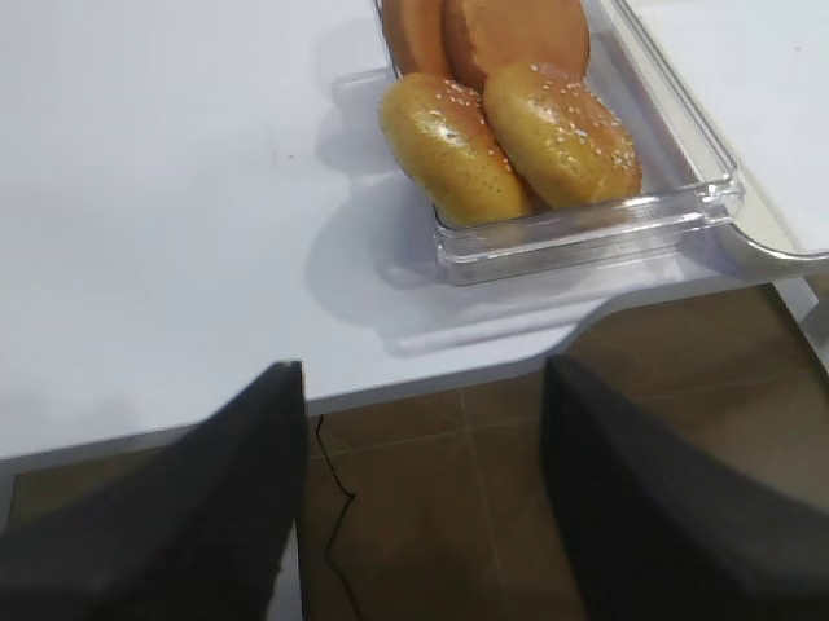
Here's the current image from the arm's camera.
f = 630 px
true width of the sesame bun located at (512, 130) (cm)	7.5
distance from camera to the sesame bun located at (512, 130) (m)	0.273
